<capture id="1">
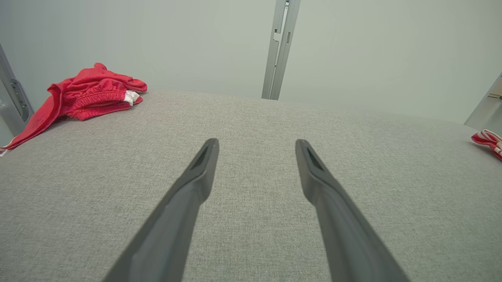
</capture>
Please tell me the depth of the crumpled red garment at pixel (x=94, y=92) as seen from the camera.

roughly 13 inches

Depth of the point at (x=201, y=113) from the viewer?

roughly 14 inches

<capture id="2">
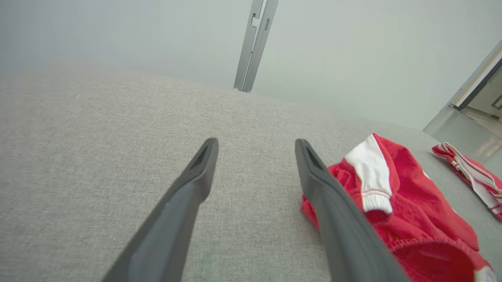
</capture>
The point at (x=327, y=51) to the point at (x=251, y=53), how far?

roughly 11 inches

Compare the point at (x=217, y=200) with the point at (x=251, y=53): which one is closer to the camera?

the point at (x=217, y=200)

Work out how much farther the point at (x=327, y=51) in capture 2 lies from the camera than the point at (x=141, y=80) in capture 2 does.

roughly 14 inches

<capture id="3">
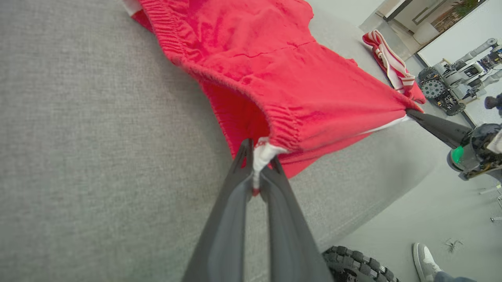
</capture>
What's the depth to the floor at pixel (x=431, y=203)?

roughly 39 inches

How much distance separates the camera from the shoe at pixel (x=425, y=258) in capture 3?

roughly 28 inches

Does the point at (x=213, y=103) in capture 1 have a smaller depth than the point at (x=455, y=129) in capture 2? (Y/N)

Y

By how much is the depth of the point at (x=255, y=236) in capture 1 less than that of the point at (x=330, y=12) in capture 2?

17 inches

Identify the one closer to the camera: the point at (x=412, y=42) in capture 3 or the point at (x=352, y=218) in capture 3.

the point at (x=352, y=218) in capture 3

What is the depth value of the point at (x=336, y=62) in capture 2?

roughly 29 inches

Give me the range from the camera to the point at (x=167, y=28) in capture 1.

roughly 26 inches

